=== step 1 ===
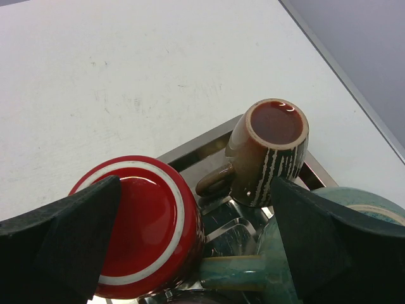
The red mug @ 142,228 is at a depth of 13.2 cm.
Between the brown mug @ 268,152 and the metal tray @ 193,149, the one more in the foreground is the brown mug.
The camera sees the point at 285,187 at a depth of 12.7 cm.
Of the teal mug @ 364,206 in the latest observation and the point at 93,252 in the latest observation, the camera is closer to the point at 93,252 in the latest observation.
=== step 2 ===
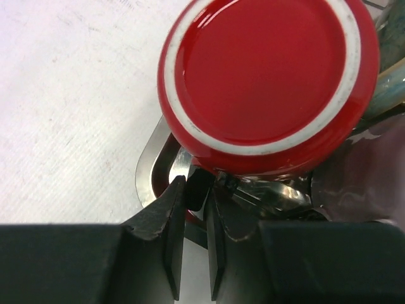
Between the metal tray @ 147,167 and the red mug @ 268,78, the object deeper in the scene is the metal tray.
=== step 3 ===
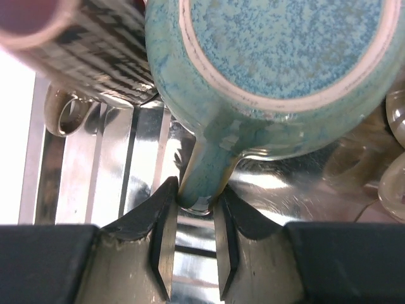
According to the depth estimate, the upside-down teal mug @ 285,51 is 7.4 cm from the camera.
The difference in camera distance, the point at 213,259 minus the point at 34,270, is 14.6 cm.
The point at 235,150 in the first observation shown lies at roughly 18.2 cm from the camera.
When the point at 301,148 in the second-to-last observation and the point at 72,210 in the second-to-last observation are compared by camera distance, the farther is the point at 72,210 in the second-to-last observation.
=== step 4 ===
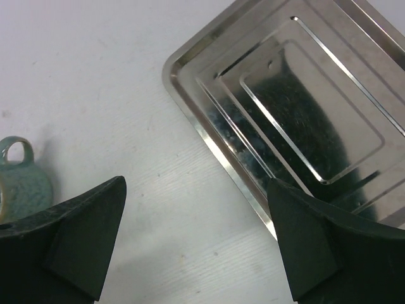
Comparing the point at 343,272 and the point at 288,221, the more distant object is the point at 288,221.
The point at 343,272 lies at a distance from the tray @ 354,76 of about 30.2 cm.
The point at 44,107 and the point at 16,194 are 15.4 cm apart.
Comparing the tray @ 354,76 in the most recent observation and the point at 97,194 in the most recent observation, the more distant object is the tray @ 354,76 in the most recent observation.
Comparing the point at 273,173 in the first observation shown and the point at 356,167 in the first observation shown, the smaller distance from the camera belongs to the point at 273,173 in the first observation shown.
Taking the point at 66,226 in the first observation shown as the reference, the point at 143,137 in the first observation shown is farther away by 17.5 cm.
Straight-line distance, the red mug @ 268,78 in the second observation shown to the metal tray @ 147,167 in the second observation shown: 10.5 cm.
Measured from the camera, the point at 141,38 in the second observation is 19.6 cm away.
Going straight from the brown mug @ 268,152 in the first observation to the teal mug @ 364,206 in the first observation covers 6.1 cm.
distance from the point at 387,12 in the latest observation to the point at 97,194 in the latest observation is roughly 38.2 cm
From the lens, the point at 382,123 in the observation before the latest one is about 16.5 cm away.
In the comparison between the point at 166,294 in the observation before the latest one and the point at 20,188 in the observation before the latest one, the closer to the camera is the point at 166,294 in the observation before the latest one.
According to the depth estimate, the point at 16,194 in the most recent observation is 32.7 cm from the camera.
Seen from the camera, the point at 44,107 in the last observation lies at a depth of 40.9 cm.
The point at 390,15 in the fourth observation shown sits 29.9 cm from the camera.
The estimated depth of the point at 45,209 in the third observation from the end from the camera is 18.1 cm.
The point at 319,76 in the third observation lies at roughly 7.5 cm from the camera.
